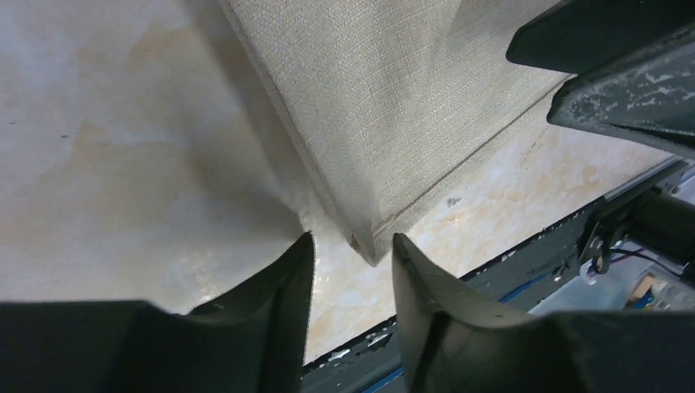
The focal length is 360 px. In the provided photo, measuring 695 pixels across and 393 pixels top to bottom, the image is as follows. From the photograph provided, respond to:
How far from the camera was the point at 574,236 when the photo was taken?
350 millimetres

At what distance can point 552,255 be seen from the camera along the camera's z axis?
341mm

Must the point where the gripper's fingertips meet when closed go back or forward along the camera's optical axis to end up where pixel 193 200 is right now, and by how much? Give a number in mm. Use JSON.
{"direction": "back", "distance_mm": 32}

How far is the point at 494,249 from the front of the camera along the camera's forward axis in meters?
0.267

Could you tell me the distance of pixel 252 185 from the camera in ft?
0.417

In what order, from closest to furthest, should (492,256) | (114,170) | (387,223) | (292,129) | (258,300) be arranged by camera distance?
(258,300) → (114,170) → (292,129) → (387,223) → (492,256)

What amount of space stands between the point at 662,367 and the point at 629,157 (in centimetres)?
38.2

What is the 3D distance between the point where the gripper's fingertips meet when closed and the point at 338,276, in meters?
0.038

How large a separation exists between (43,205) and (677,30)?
6.86 inches

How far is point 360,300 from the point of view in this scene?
0.663 ft

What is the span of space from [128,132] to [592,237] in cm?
40.2

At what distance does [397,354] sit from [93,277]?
0.211 m

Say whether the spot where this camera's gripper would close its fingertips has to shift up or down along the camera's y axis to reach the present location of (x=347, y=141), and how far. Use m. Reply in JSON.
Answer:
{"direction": "up", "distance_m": 0.040}

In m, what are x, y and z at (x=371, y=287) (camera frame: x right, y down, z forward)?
(0.010, 0.052, 0.202)

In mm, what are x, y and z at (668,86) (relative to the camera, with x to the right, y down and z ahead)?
(87, -30, 97)

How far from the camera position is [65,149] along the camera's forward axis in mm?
91

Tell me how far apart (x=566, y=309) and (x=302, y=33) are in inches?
19.19

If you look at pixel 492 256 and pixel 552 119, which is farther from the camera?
pixel 492 256

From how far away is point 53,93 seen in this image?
0.084 meters

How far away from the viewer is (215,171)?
117 millimetres

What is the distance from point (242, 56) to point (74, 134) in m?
0.048

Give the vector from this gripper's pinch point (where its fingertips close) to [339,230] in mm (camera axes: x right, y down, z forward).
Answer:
(-6, -4, 10)

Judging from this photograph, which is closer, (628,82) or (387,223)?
(628,82)

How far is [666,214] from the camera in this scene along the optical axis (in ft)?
1.180

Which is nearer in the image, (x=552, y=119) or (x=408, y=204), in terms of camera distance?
(x=552, y=119)

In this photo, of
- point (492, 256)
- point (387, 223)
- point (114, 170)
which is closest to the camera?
point (114, 170)

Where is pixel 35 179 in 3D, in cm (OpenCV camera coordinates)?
(-8.2, -0.4, 9.1)
